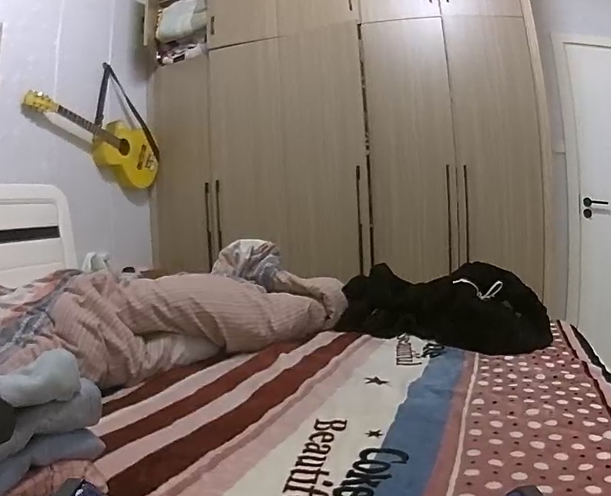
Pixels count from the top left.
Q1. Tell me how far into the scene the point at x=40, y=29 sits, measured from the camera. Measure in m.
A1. The depth is 1.921 metres.

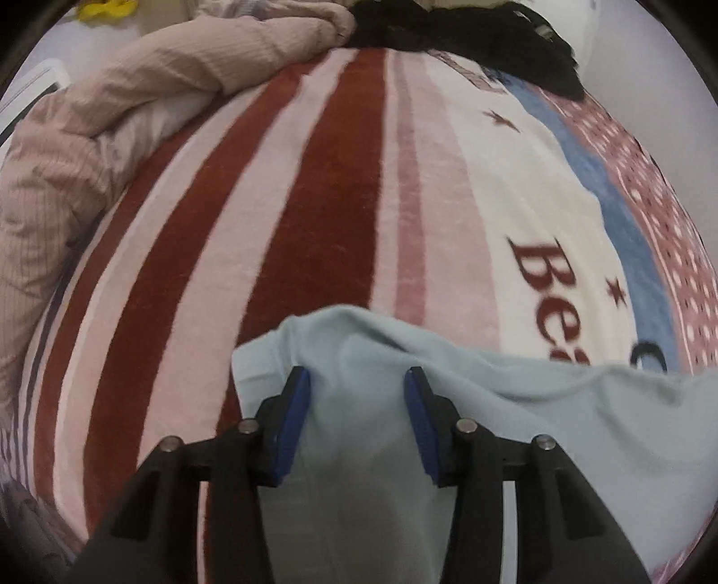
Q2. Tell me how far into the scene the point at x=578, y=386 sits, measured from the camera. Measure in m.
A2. The depth is 0.111 metres.

